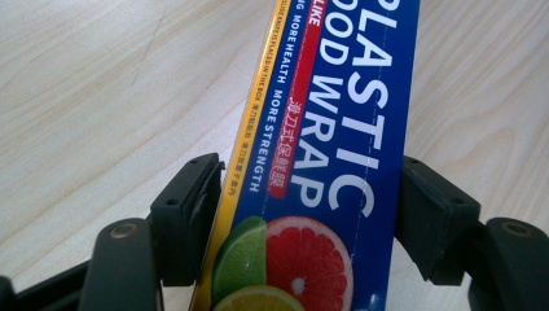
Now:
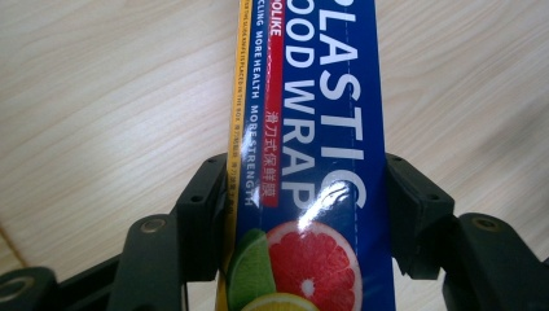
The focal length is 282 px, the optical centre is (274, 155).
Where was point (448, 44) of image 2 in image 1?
[520, 51]
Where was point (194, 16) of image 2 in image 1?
[106, 107]
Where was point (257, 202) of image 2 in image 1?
moved
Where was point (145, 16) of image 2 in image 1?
[14, 128]
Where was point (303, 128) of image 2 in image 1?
moved
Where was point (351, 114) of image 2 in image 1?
moved
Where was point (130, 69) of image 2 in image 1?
out of view
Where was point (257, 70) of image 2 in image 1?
moved
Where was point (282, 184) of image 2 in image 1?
moved
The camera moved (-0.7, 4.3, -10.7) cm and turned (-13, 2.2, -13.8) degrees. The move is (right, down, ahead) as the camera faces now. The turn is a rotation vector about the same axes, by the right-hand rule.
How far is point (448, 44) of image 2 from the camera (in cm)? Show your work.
Match in image 1: (520, 51)
Lens distortion: small
Without the rotation = (520, 51) rotated by (13, -2.2, 13.8) degrees = (549, 44)
Disparity in x = 549 - 448 = 101 px
Pixels from centre = 549 - 274 = 275 px
Depth = (focal length * move right - pixels from centre * move ahead) / disparity = (282 * (-0.7) - 275 * (-10.7)) / 101 = (-197.4 - (-2942.5)) / 101 = 2745.1 / 101 = 27.2 cm
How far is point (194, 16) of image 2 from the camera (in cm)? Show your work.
Match in image 1: (106, 107)
Lens distortion: small
Without the rotation = (106, 107) rotated by (13, -2.2, 13.8) degrees = (102, -10)
Disparity in x = 102 - 194 = -92 px
Pixels from centre = 102 - 274 = -172 px
Depth = (focal length * move right - pixels from centre * move ahead) / disparity = (282 * (-0.7) - (-172) * (-10.7)) / (-92) = (-197.4 - 1840.4) / (-92) = -2037.8 / (-92) = 22.1 cm
